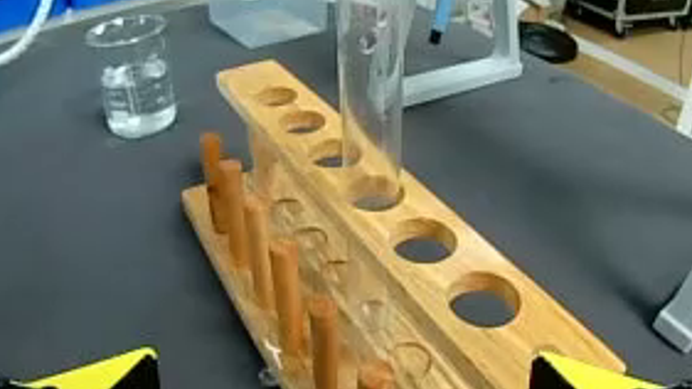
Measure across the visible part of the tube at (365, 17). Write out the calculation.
Actual span ≈ 2.2 cm
Edge pixels: (338, 19), (410, 16)
Apparent span = √((410 - 338)² + (19 - 16)²) = 72 px
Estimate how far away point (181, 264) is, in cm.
27.4
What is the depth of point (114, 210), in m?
0.314
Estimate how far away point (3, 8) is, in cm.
134.4
